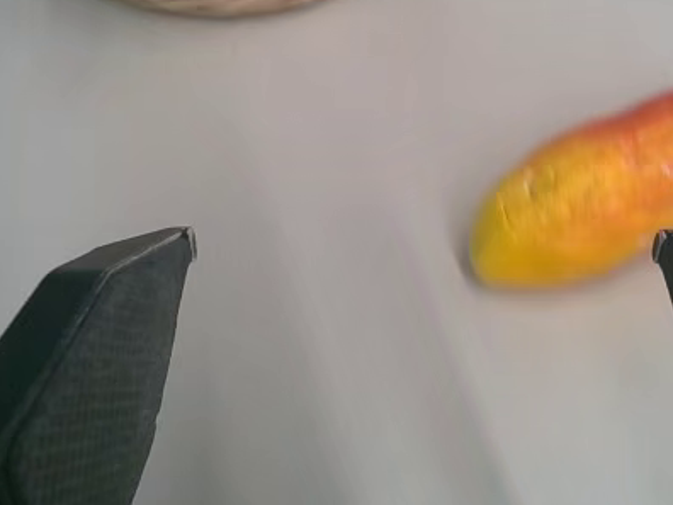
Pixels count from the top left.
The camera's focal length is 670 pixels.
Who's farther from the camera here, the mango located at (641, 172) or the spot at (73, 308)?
the mango located at (641, 172)

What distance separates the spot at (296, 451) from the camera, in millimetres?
214 mm

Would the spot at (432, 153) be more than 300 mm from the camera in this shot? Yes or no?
no

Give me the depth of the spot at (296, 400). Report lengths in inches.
8.7 in

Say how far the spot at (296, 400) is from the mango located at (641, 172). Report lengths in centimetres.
13.0 cm

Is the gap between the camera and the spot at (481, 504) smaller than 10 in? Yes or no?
yes

